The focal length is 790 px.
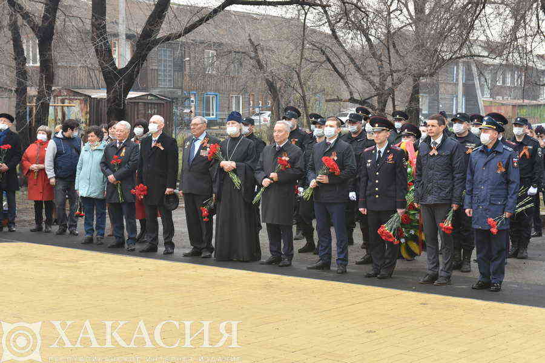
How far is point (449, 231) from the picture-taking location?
9.67m

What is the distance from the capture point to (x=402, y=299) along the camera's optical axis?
29.0 ft

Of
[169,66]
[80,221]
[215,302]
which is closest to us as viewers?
[215,302]

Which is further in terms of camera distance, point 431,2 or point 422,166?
point 431,2

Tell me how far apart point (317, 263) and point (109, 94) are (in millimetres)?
9474

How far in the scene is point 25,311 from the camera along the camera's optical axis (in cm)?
801

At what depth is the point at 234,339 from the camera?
22.7 ft

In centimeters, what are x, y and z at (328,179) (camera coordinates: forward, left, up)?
(1063, -75, 2)

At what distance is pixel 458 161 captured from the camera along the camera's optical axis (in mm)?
9742

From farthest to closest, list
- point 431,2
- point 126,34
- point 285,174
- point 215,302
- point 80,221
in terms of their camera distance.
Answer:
point 126,34, point 431,2, point 80,221, point 285,174, point 215,302

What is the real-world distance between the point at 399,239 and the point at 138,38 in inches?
393

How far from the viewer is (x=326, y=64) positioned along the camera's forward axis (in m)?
22.5

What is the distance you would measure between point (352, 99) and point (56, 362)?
16.4 metres

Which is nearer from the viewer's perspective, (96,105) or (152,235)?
(152,235)

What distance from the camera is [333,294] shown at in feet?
29.8

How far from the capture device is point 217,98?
156 feet

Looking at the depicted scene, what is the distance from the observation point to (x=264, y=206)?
11.2 m

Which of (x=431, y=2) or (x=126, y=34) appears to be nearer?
(x=431, y=2)

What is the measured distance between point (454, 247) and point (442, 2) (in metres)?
7.96

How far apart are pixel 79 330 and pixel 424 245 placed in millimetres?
6177

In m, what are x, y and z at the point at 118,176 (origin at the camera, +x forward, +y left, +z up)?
(12.78, 2.49, 0.08)

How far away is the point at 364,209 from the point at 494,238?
1.77 metres

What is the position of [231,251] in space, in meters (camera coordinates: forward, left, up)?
(11.69, 0.61, -1.04)
